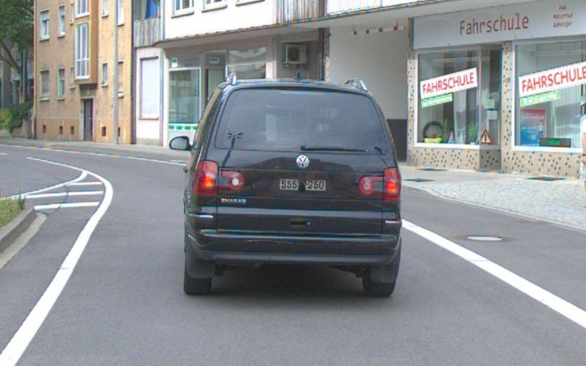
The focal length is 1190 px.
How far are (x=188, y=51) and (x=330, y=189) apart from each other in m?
37.3

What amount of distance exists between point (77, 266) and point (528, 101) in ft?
58.4

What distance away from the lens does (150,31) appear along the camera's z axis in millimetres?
48599

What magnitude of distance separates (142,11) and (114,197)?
32419mm

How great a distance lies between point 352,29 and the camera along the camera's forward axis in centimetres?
3455

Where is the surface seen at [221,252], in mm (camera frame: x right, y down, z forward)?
(-511, 477, 8700)

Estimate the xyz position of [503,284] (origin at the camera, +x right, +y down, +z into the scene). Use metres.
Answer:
(1.90, 0.87, 10.71)

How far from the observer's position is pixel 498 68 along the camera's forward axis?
2935 cm

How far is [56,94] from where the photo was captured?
60915 millimetres

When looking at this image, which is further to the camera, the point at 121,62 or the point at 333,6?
the point at 121,62

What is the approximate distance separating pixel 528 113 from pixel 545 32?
6.45 feet

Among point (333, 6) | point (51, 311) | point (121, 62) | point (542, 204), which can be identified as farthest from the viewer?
point (121, 62)

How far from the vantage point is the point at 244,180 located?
875 centimetres

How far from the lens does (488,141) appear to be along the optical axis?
1133 inches

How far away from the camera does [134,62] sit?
165 feet

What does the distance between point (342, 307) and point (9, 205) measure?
6588mm

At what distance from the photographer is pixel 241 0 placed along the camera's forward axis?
40.9 m

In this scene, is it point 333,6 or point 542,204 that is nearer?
point 542,204

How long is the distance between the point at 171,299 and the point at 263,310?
85 centimetres

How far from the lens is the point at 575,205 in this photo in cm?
1968

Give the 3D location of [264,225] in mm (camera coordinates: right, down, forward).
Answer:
(-206, 296, 8725)

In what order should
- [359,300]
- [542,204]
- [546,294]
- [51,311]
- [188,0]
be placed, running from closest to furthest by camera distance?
[51,311] < [359,300] < [546,294] < [542,204] < [188,0]

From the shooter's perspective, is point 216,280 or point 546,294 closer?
point 216,280
